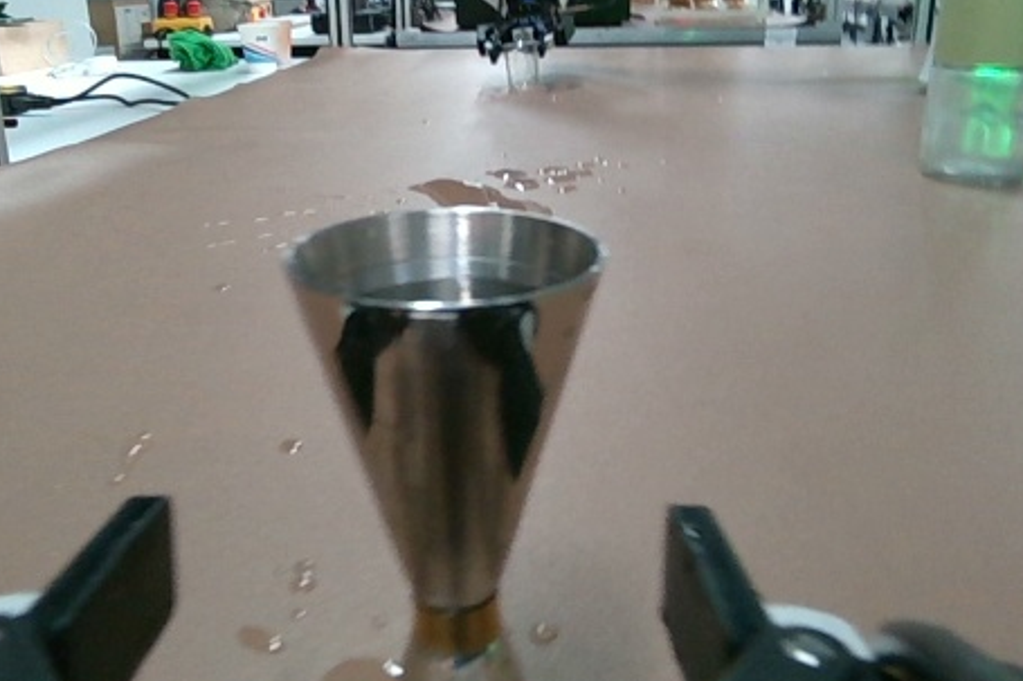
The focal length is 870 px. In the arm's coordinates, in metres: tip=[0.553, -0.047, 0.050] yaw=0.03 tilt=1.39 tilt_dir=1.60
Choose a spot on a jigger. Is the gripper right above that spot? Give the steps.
Jigger: at (446, 313)
Where the gripper would land: (419, 550)
Gap right in the image ≈ 0.009 m
Gap up in the image ≈ -0.023 m (as if seen from straight overhead; perspective puts the point's pixel above the landing spot)
Image right, in the arm's axes = (cos(yaw), sin(yaw)) = (cos(0.03), sin(0.03)) = (1.000, 0.030)
Image up, in the arm's axes = (-sin(yaw), cos(yaw)) = (-0.030, 1.000)
Move = gap right × image right + gap up × image up = 0.009 × (1.000, 0.030) + (-0.023) × (-0.030, 1.000) = (0.010, -0.023) m
Goal = tip + move = (0.553, -0.047) + (0.010, -0.023) = (0.563, -0.070) m
Length of the move = √(0.010² + (-0.023)²) = 0.025 m
Lined up (within 0.02 m)? 0.025 ≥ 0.02, so no
